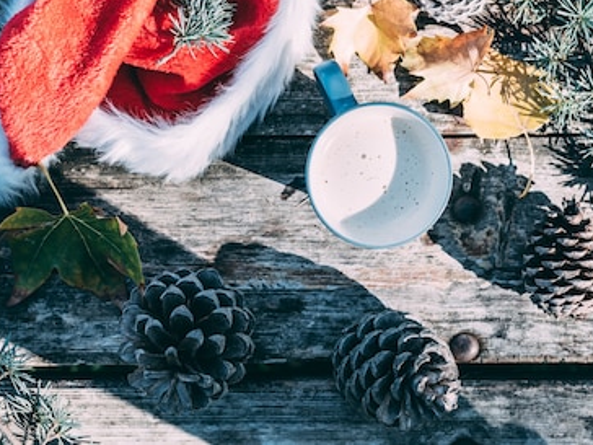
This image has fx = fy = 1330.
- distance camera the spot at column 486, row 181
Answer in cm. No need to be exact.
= 79
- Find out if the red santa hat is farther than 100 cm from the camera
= no
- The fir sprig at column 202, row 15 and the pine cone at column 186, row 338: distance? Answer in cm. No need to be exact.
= 18
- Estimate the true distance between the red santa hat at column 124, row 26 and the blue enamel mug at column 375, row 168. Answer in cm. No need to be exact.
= 16
